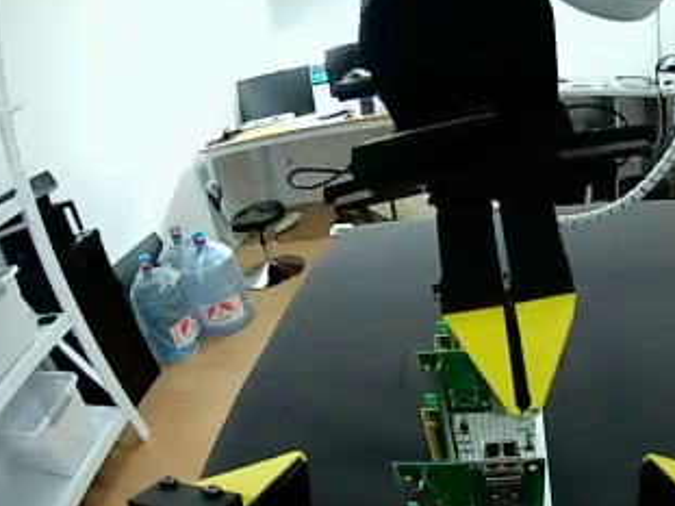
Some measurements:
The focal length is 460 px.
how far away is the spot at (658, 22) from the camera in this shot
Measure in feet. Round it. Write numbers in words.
Seven feet

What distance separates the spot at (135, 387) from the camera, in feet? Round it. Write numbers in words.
Six feet

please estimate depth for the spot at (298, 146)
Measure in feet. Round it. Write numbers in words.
Eleven feet

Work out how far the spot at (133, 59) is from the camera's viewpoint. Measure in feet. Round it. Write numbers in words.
Eight feet

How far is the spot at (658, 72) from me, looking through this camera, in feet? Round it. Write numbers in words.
Six feet

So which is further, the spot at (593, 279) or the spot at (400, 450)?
The spot at (593, 279)

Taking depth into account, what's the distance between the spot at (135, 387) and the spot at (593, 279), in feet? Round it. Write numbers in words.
Six feet

